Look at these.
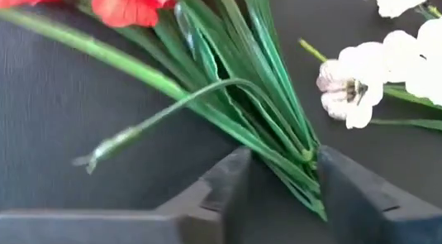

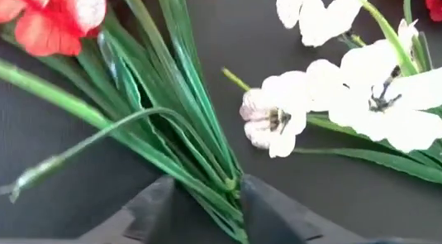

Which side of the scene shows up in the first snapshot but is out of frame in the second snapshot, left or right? left
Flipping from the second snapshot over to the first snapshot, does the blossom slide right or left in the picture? right
